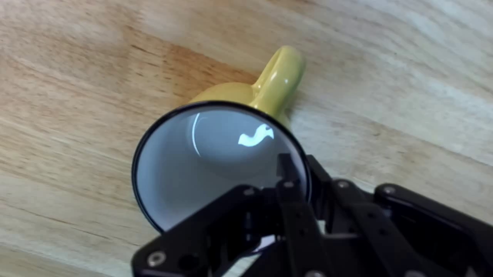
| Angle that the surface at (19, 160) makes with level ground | 0 degrees |
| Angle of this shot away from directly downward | 23 degrees |
